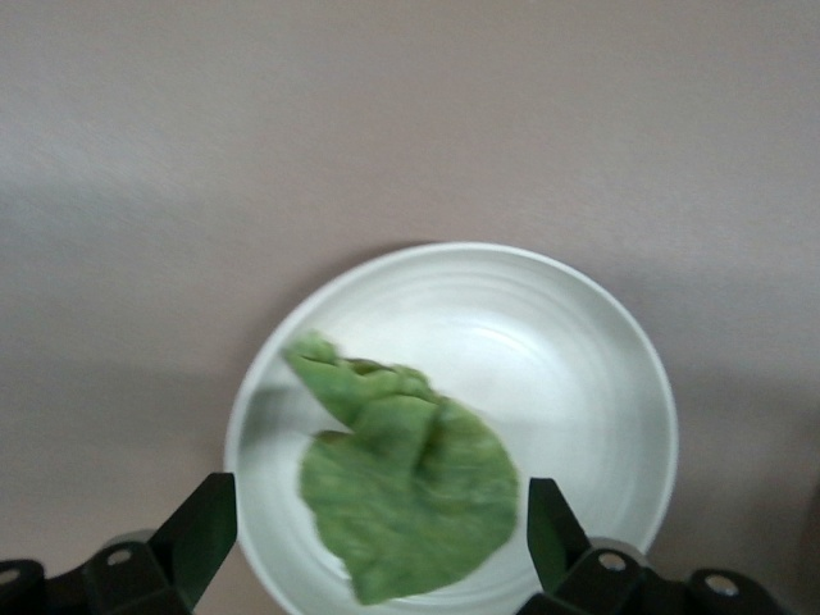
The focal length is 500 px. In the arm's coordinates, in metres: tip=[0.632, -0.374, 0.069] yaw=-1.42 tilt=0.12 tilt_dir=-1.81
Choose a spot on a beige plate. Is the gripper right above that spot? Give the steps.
Beige plate: at (564, 359)
Spot straight below the gripper: (377, 439)
Error right in the picture ~ 0.088 m
Error up in the picture ~ 0.030 m
Picture right, in the arm's axes = (cos(yaw), sin(yaw)) = (cos(-1.42), sin(-1.42)) = (0.150, -0.989)
Picture up, in the arm's axes = (-sin(yaw), cos(yaw)) = (0.989, 0.150)
Move = error right * picture right + error up * picture up = 0.088 * (0.150, -0.989) + 0.030 * (0.989, 0.150) = (0.043, -0.083) m
Goal = tip + move = (0.632, -0.374) + (0.043, -0.083) = (0.675, -0.457) m
Distance to move = sqrt(0.043**2 + (-0.083)**2) = 0.093 m
Lined up (within 0.02 m)? 0.093 >= 0.02, so no
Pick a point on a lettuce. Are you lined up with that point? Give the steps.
Lettuce: at (410, 486)
Spot straight below the gripper: (377, 439)
Error right in the picture ~ 0.014 m
Error up in the picture ~ -0.024 m
Picture right, in the arm's axes = (cos(yaw), sin(yaw)) = (cos(-1.42), sin(-1.42)) = (0.150, -0.989)
Picture up, in the arm's axes = (-sin(yaw), cos(yaw)) = (0.989, 0.150)
Move = error right * picture right + error up * picture up = 0.014 * (0.150, -0.989) + (-0.024) * (0.989, 0.150) = (-0.022, -0.017) m
Goal = tip + move = (0.632, -0.374) + (-0.022, -0.017) = (0.610, -0.391) m
Distance to move = sqrt((-0.022)**2 + (-0.017)**2) = 0.028 m
Lined up (within 0.02 m)? 0.028 >= 0.02, so no
